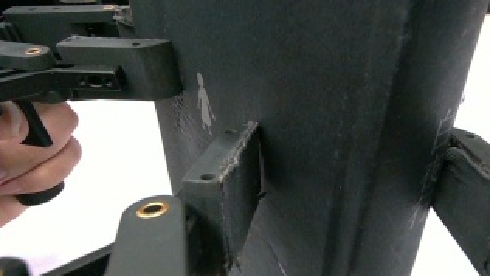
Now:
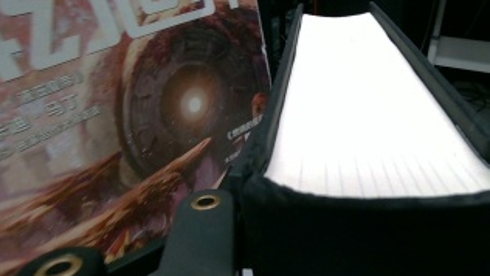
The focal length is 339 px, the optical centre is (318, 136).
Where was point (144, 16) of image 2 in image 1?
out of view
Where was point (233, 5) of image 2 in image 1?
out of view
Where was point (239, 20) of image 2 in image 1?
out of view
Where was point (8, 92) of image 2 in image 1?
out of view
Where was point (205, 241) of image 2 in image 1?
on the gripper
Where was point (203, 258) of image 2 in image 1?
on the gripper
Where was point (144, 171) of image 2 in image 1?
out of view
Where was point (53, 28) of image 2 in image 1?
out of view
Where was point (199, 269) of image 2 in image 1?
on the gripper
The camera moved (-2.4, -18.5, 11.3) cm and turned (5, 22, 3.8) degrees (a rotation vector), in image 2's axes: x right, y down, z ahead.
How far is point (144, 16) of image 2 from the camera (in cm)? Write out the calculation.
Same point in image 1: out of view, so can't triangulate
Depth ~ 17.3 cm
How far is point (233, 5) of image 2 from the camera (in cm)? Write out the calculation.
Same point in image 1: out of view, so can't triangulate
Depth ~ 21.5 cm
